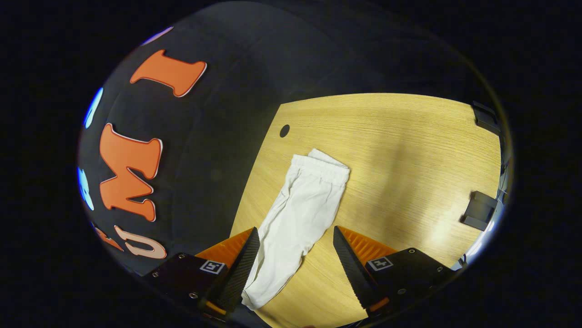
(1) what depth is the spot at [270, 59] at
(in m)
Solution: The camera is 0.436 m from the spot at [270, 59].
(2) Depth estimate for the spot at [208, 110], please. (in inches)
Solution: Roughly 16.3 in.
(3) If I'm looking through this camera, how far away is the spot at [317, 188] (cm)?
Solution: I'd say 32.1 cm.
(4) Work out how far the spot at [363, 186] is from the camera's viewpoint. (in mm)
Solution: It's about 256 mm away.
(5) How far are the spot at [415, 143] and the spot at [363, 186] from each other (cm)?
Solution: The distance is about 14.4 cm.
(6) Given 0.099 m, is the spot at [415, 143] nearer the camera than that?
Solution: No.
